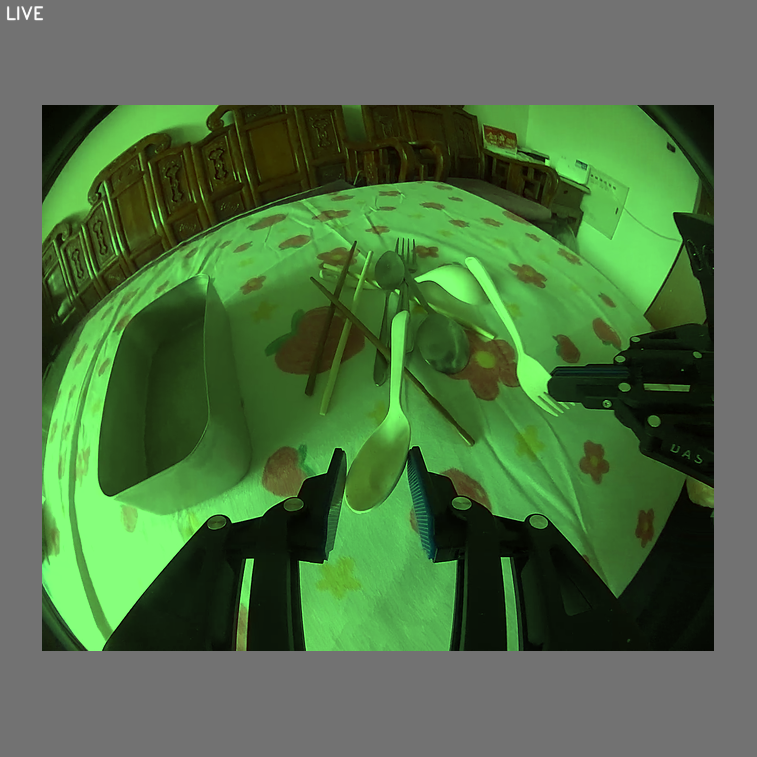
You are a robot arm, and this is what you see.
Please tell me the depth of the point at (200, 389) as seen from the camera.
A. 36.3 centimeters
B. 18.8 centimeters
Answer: B.
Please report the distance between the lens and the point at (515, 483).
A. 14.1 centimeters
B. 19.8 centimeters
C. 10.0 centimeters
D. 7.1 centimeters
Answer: A.
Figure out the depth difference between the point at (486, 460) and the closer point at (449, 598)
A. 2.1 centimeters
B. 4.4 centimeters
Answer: B.
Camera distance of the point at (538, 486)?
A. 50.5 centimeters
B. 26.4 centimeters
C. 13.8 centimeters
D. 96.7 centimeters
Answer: C.
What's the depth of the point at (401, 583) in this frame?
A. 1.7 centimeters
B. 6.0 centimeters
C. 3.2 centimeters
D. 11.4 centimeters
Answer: D.
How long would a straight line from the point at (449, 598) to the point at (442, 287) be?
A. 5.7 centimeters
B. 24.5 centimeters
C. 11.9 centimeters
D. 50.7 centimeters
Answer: B.
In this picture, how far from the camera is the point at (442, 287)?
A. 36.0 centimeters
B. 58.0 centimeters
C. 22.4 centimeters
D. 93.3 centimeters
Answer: C.
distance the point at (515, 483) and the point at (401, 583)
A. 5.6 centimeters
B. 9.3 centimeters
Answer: B.
